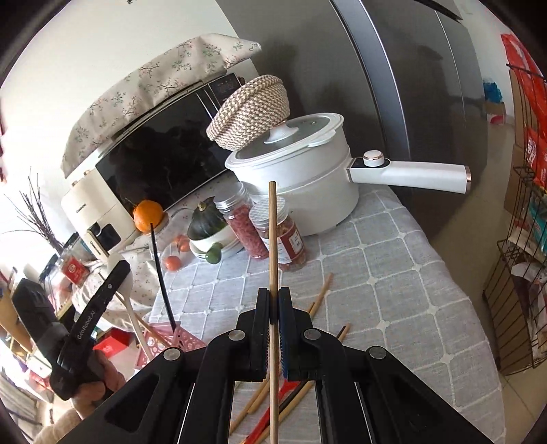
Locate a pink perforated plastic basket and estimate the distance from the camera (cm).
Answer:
(186, 337), 24.2 cm

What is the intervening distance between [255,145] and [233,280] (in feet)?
0.86

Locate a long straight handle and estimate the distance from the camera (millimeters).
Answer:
(427, 176), 236 millimeters

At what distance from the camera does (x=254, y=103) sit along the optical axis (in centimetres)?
28.1

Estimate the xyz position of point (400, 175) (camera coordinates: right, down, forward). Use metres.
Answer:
(0.189, -0.097, 0.266)

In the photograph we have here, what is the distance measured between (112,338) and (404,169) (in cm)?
127.9

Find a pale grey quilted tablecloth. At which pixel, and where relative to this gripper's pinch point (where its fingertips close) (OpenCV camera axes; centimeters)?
(375, 273), offset (14.7, 1.2, 15.4)

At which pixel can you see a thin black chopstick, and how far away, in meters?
(160, 276), 0.220 meters

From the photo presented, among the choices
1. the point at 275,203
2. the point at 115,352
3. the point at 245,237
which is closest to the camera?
the point at 275,203

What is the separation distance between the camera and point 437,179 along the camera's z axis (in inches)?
8.91

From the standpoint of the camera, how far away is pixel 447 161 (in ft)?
1.37

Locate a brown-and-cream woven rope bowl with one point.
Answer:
(249, 116)

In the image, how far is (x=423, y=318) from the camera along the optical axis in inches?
7.95

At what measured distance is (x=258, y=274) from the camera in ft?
1.26

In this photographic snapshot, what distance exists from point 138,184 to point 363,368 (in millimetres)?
598

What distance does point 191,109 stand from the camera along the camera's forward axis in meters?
0.43

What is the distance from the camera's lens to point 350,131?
47.8 centimetres

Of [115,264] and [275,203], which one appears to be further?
[115,264]

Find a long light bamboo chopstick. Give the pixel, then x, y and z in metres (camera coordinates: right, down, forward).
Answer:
[272, 238], at (-0.001, -0.001, 0.138)

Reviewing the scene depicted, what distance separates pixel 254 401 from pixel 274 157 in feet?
1.08

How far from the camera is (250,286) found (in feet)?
1.22

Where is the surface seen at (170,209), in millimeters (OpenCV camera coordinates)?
(-295, -85, 537)

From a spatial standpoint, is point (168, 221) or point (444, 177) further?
point (168, 221)
